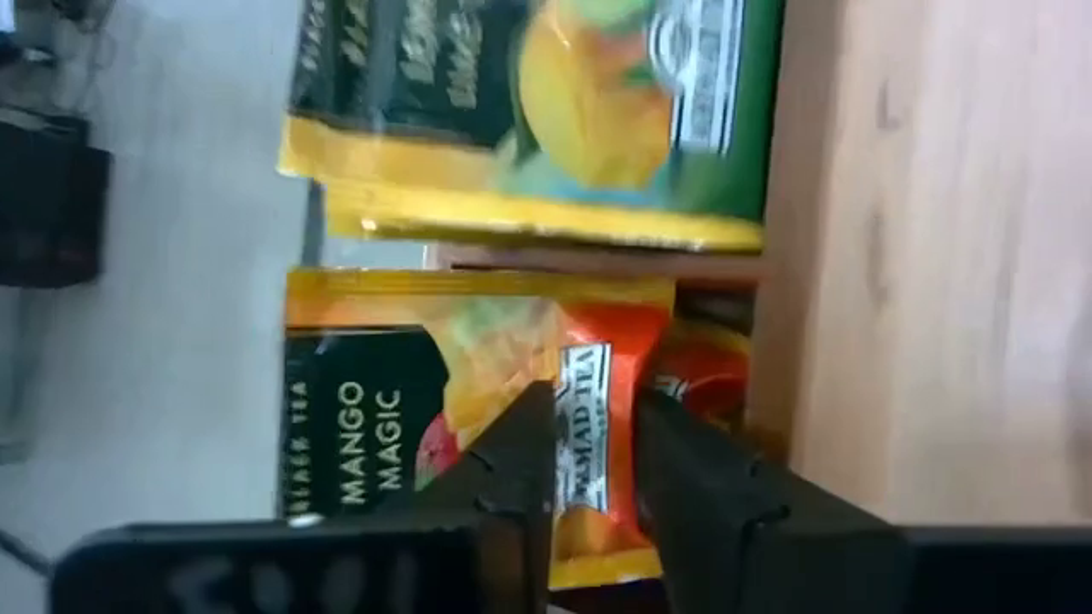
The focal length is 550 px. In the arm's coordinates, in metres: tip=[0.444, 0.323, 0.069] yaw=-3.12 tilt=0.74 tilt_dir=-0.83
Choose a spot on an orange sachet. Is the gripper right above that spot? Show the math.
Orange sachet: pixel (587, 434)
Where the gripper would land: (601, 409)
Error right in the picture ≈ 0.001 m
Error up in the picture ≈ -0.005 m
Picture right, in the arm's axes = (cos(yaw), sin(yaw)) = (cos(-3.12), sin(-3.12)) = (-1.000, -0.022)
Picture up, in the arm's axes = (-sin(yaw), cos(yaw)) = (0.022, -1.000)
Move = error right · picture right + error up · picture up = 0.001 · (-1.000, -0.022) + (-0.005) · (0.022, -1.000) = (-0.001, 0.005) m
Target = tip + move = (0.444, 0.323) + (-0.001, 0.005) = (0.443, 0.328) m
Distance to move = √((-0.001)² + 0.005²) = 0.005 m
Lined up (within 0.02 m)? 0.005 < 0.02, so yes
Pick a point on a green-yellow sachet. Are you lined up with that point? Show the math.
Green-yellow sachet: pixel (531, 103)
Where the gripper would land: (601, 409)
Error right in the picture ≈ -0.009 m
Error up in the picture ≈ 0.061 m
Picture right, in the arm's axes = (cos(yaw), sin(yaw)) = (cos(-3.12), sin(-3.12)) = (-1.000, -0.022)
Picture up, in the arm's axes = (-sin(yaw), cos(yaw)) = (0.022, -1.000)
Move = error right · picture right + error up · picture up = -0.009 · (-1.000, -0.022) + 0.061 · (0.022, -1.000) = (0.010, -0.061) m
Target = tip + move = (0.444, 0.323) + (0.010, -0.061) = (0.454, 0.262) m
Distance to move = √(0.010² + (-0.061)²) = 0.062 m
Lined up (within 0.02 m)? 0.062 ≥ 0.02, so no
